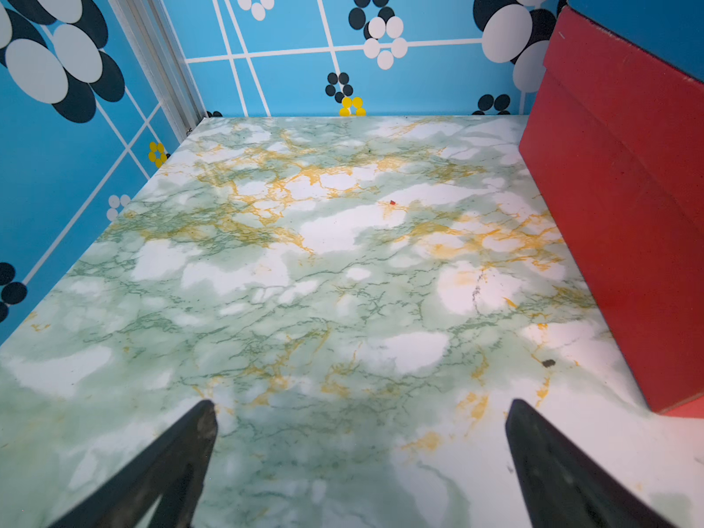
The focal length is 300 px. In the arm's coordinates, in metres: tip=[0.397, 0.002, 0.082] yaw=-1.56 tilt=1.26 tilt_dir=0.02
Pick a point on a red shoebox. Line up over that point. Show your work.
Red shoebox: at (641, 149)
Where the gripper would land: (361, 466)
Error right in the image ≈ 0.159 m
Error up in the image ≈ 0.118 m
Image right, in the arm's axes = (cos(yaw), sin(yaw)) = (cos(-1.56), sin(-1.56)) = (0.011, -1.000)
Image up, in the arm's axes = (-sin(yaw), cos(yaw)) = (1.000, 0.011)
Move = error right · image right + error up · image up = 0.159 · (0.011, -1.000) + 0.118 · (1.000, 0.011) = (0.120, -0.158) m
New position = tip + move = (0.397, 0.002) + (0.120, -0.158) = (0.517, -0.156) m
Distance to move = √(0.120² + (-0.158)²) = 0.198 m
Lined up before the move (within 0.02 m)? 0.198 ≥ 0.02, so no
